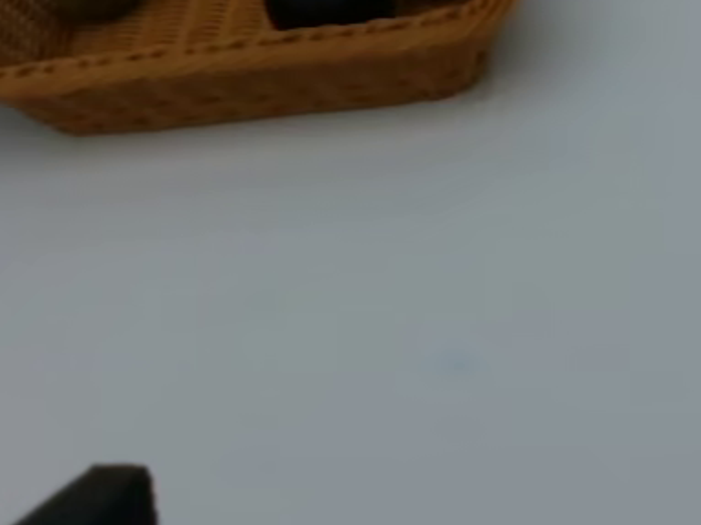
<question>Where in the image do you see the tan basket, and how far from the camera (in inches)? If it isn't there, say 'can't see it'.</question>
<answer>220,59, 20 inches</answer>
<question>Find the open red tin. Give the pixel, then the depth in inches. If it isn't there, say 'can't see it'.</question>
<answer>can't see it</answer>
